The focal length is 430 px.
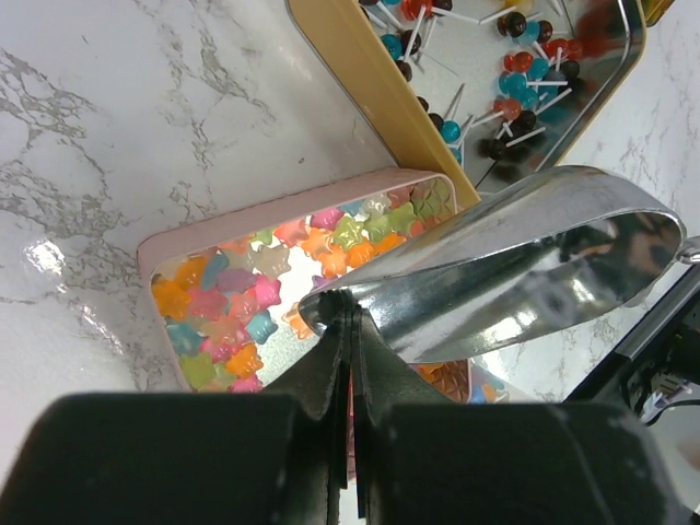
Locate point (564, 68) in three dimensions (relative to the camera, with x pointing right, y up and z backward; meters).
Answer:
(0.154, 0.145, -0.315)

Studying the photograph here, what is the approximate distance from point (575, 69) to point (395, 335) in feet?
0.926

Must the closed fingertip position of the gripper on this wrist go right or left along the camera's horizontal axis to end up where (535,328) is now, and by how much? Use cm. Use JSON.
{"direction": "right", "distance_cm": 6.3}

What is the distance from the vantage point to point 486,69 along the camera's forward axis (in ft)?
0.979

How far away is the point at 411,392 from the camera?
0.257 feet

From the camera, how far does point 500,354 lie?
389 millimetres

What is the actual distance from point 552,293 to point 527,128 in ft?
0.674

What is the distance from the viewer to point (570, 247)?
0.141m

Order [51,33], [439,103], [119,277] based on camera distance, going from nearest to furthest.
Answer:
[51,33], [119,277], [439,103]

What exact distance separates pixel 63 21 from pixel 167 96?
0.157 ft

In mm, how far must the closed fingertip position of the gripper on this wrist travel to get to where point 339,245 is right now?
119

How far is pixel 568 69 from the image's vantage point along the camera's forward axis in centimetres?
31.5

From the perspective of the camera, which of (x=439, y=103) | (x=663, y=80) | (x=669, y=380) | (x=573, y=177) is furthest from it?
(x=669, y=380)

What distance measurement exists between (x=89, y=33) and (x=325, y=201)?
13.1cm

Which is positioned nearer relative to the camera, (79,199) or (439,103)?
(79,199)

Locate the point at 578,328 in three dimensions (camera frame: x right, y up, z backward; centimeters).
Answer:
(23.0, -6.7, -44.3)

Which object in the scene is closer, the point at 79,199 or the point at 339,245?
the point at 79,199

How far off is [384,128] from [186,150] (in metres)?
0.113

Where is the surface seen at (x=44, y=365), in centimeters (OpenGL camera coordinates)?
(-15.4, -5.0, -21.0)

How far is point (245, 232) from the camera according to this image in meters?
0.220

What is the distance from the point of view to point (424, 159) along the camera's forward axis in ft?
0.820

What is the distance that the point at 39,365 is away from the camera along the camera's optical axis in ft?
0.686

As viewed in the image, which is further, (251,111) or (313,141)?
(313,141)

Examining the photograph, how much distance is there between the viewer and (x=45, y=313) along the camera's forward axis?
0.205 m

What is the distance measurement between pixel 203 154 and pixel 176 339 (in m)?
0.098

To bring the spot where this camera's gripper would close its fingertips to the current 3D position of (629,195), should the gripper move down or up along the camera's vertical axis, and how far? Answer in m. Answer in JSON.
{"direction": "up", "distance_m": 0.037}

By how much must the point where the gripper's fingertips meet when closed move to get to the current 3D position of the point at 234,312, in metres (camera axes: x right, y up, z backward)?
(-0.067, -0.009, -0.093)
